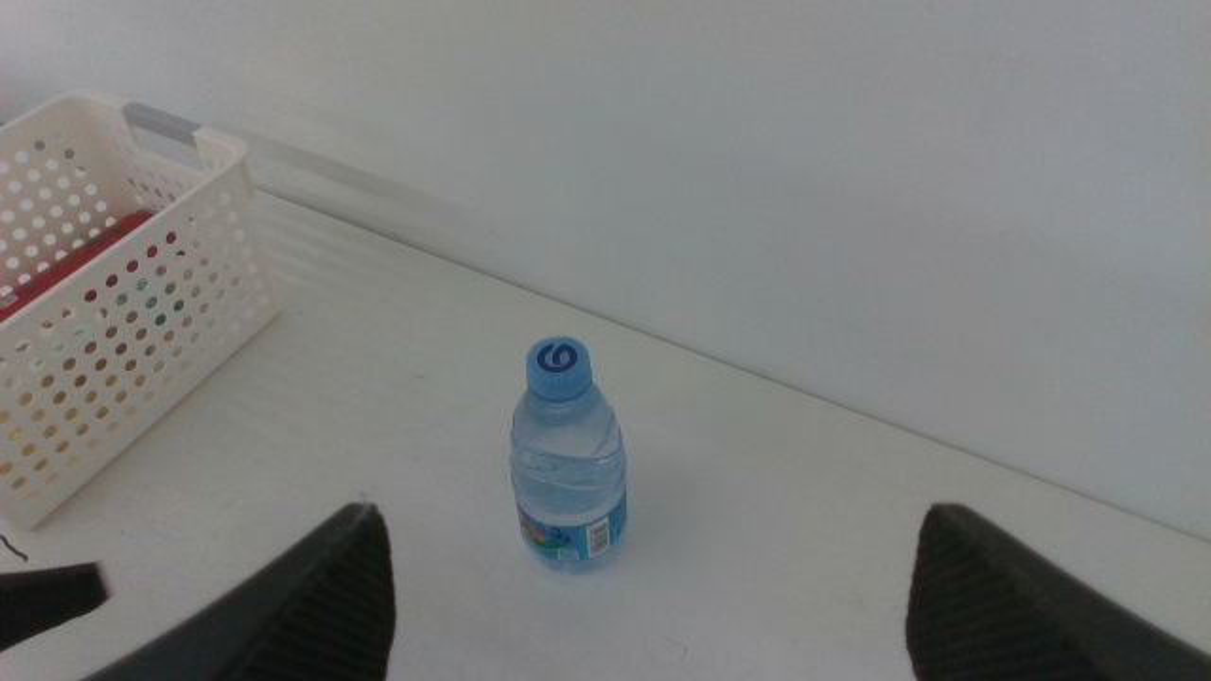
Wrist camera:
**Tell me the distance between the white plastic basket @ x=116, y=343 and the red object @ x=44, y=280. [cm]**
That's roughly 17.0 centimeters.

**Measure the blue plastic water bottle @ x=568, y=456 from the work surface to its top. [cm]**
Its top is 16.8 centimeters up.

